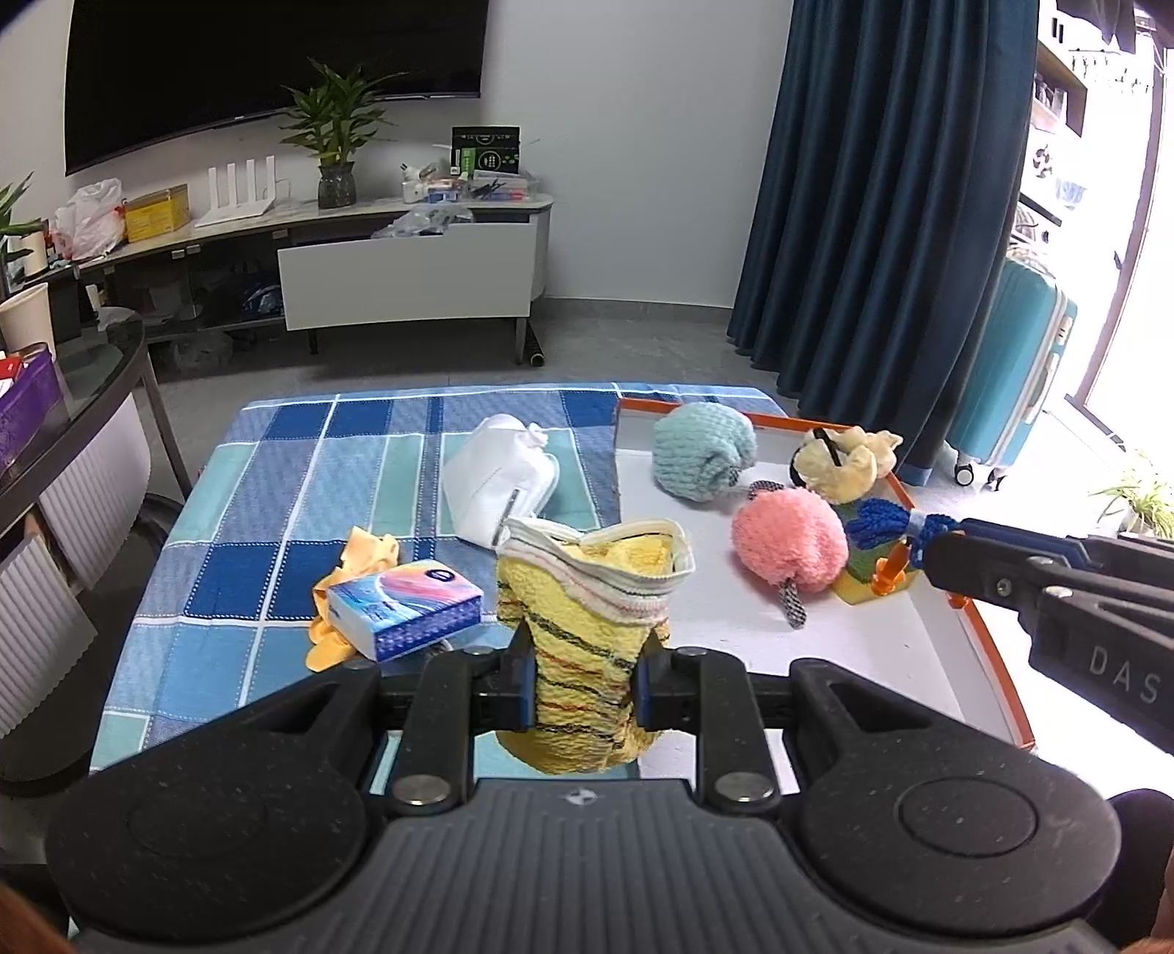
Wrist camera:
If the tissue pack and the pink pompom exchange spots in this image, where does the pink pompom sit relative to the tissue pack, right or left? left
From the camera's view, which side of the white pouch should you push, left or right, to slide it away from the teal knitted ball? right
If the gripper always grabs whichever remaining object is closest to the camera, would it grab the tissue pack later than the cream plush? no
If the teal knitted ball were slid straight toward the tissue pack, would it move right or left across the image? left
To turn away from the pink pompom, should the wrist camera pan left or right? left
